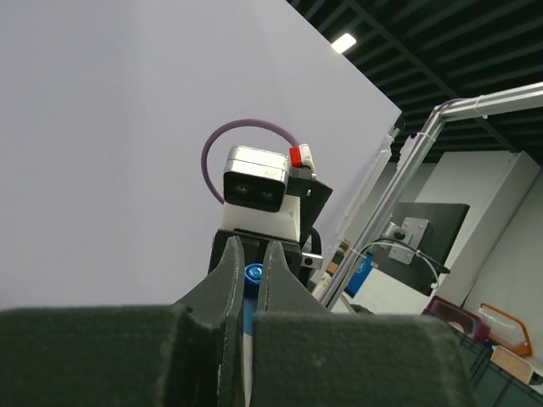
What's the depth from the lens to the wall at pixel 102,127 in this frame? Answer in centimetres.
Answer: Around 68.1 cm
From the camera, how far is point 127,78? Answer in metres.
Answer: Around 0.671 m
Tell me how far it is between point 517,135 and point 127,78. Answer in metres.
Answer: Around 2.711 m
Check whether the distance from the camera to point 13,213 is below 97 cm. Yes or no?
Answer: Yes
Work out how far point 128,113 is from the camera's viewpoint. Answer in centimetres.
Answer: Around 68.5 cm
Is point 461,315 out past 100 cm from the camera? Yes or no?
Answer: Yes
